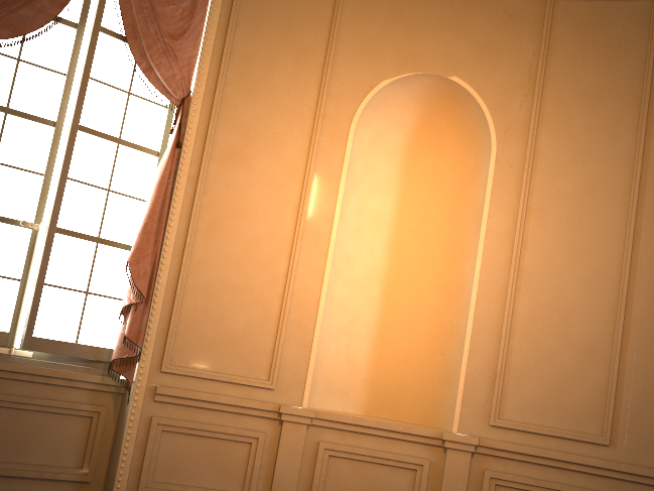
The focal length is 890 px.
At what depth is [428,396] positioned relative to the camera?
19.2 feet

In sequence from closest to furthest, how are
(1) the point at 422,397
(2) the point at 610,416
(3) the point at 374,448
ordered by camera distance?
(2) the point at 610,416 → (3) the point at 374,448 → (1) the point at 422,397

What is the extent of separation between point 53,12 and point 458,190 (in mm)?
2775

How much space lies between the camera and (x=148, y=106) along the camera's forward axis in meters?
5.65

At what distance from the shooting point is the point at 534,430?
5287 mm

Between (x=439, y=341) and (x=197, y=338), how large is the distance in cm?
159

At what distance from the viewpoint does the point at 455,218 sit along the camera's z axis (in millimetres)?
6004

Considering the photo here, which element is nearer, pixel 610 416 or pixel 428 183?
pixel 610 416

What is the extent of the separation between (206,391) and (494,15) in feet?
9.99

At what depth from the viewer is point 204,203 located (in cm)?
553

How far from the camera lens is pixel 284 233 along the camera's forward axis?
18.5 feet

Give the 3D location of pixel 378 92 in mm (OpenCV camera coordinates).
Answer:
(338, -1004, 5843)

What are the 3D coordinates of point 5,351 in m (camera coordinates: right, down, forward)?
(-1.82, 0.60, 5.15)

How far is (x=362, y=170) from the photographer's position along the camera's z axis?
6017 mm

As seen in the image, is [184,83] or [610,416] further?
[184,83]

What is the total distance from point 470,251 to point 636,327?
1163 millimetres

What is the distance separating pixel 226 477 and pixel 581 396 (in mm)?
2175

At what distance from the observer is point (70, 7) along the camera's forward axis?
5.25 meters

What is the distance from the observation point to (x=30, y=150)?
5.29 meters

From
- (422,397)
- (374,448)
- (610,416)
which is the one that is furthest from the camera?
(422,397)

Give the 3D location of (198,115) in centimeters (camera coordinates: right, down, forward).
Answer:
(-80, -81, 556)

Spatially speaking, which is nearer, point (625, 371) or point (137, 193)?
point (625, 371)

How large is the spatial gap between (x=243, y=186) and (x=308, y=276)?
700 mm
